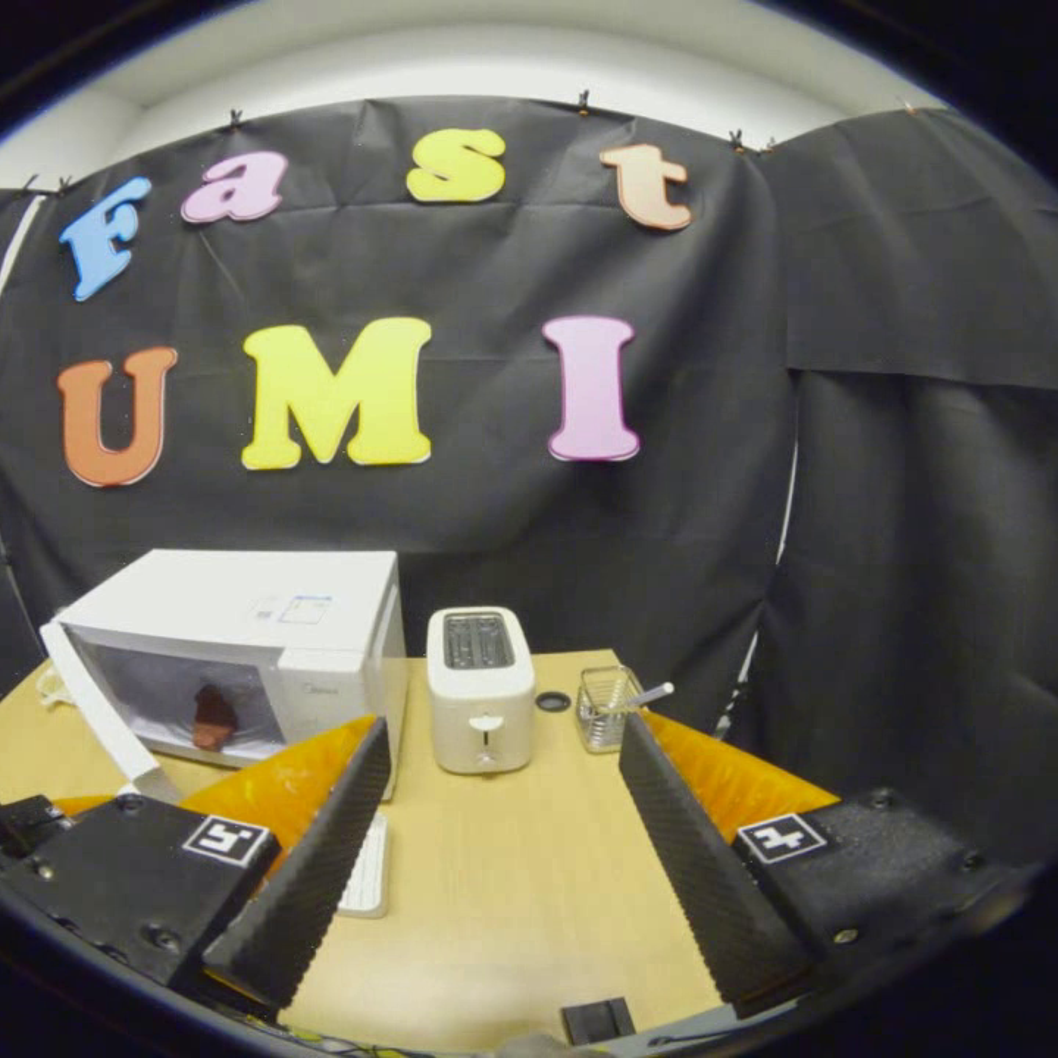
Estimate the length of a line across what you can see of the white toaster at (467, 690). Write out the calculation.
Actual size ≈ 12.2 cm
Edges: (430, 693), (534, 686)
Apparent size = √((534 - 430)² + (693 - 686)²) = 104 px
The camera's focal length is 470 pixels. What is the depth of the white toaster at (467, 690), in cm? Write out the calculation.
Distance from the camera = focal length · actual size / apparent size = 470 · 12.2 / 104 = 55.1 cm
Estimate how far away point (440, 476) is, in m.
0.86
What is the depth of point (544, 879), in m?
0.38
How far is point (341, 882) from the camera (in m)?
0.08
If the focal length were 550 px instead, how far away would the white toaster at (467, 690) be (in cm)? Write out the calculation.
Distance from the camera = focal length · actual size / apparent size = 550 · 12.2 / 104 = 64.5 cm
